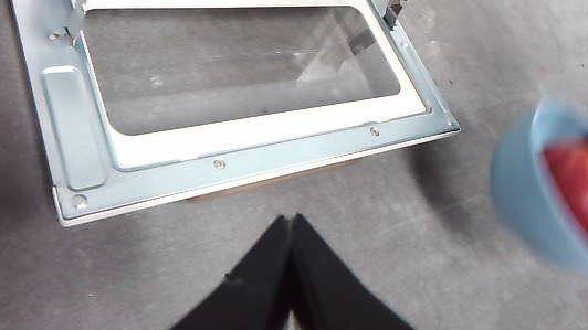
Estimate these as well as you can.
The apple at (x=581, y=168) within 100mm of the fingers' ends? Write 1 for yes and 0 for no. 0
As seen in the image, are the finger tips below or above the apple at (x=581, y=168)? Below.
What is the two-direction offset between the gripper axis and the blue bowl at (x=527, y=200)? Right: 14.5cm; down: 9.2cm.
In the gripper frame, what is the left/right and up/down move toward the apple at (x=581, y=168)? Right: 18.7cm; down: 8.0cm.
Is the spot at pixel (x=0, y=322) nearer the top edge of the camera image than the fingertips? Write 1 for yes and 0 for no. 0.
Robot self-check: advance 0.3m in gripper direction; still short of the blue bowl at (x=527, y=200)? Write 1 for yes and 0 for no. 0
